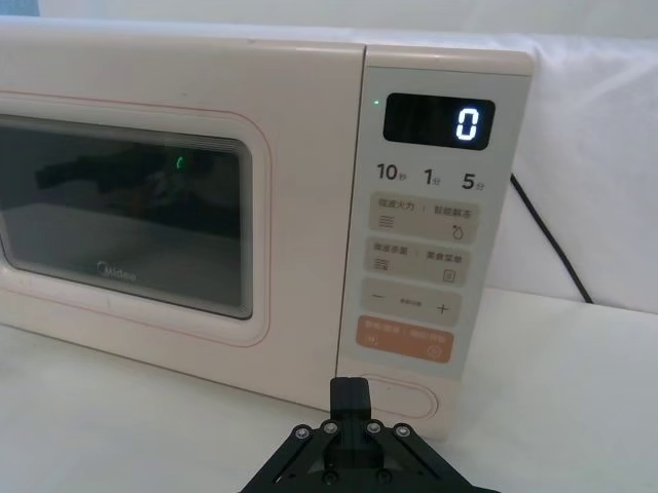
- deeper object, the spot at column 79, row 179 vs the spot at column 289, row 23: the spot at column 289, row 23
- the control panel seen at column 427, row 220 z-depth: 220 millimetres
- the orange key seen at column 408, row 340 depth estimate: 249 millimetres
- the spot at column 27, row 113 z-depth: 269 millimetres
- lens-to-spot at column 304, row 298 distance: 260 millimetres
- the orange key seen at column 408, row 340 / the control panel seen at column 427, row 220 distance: 78 millimetres
